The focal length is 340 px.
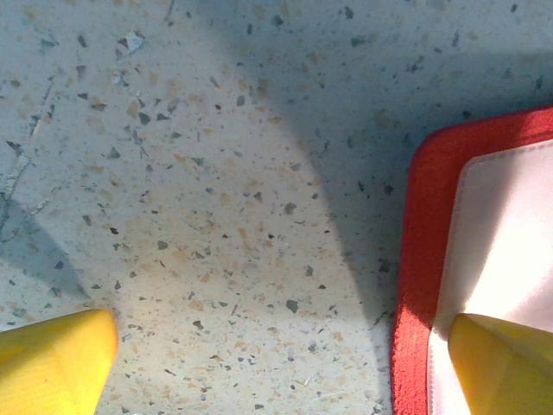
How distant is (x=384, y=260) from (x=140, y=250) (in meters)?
0.064

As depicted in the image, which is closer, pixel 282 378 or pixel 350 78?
pixel 350 78

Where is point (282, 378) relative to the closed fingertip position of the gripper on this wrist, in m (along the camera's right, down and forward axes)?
(0.001, 0.018, 0.010)

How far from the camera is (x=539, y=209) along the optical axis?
0.080 m

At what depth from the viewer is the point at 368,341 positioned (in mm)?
97

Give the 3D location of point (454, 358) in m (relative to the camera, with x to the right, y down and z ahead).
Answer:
(0.049, 0.042, 0.091)

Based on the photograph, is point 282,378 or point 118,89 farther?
point 282,378

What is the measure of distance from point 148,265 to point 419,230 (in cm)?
7.1

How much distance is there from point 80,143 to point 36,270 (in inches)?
1.58

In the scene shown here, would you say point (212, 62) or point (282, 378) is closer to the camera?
point (212, 62)

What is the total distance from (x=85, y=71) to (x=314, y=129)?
53 millimetres

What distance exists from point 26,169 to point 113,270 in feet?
0.109

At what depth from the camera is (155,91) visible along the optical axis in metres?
0.075

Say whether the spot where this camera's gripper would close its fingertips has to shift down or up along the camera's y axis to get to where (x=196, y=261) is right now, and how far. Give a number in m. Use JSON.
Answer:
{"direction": "up", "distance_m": 0.020}

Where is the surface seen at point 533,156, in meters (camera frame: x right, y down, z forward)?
(0.058, -0.011, 0.075)

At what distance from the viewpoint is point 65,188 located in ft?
0.275

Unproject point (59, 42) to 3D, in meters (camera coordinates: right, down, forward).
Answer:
(-0.047, -0.036, 0.072)

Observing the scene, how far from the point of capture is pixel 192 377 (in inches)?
4.09

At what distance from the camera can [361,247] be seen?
0.087 meters

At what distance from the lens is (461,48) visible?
7.0cm

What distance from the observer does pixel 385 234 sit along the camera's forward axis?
85 millimetres

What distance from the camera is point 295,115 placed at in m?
0.076

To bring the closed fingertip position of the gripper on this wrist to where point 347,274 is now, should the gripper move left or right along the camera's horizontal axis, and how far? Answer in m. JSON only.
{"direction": "right", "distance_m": 0.018}

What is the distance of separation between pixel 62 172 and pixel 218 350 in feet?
0.213

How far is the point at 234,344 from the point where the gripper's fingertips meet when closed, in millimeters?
16
